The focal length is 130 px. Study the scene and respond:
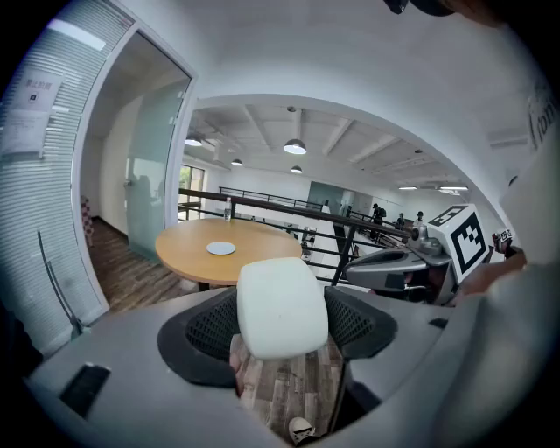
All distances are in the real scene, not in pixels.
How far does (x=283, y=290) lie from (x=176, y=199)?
179.4cm

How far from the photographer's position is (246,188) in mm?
7231

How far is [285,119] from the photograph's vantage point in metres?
3.79

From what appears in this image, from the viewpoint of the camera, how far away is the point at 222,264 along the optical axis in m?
0.56

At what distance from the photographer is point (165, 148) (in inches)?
42.10

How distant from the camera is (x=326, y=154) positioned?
19.091 feet

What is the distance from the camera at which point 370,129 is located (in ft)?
10.35

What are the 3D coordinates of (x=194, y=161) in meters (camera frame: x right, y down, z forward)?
(-3.880, -2.805, 5.119)

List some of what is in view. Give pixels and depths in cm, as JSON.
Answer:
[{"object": "disc", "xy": [220, 248], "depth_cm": 67.5}, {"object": "table", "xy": [254, 250], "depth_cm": 74.7}]

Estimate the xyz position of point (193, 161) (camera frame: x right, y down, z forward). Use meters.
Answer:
(-3.887, -2.782, 5.064)

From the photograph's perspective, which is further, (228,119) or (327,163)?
(327,163)

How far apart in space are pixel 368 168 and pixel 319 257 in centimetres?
541.4

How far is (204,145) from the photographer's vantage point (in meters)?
4.21

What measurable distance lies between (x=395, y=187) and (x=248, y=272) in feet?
29.86

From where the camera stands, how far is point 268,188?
707.5 cm

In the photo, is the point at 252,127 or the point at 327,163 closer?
the point at 252,127

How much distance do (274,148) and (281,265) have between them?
7.37 meters

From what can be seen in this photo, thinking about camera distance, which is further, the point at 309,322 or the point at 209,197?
the point at 209,197
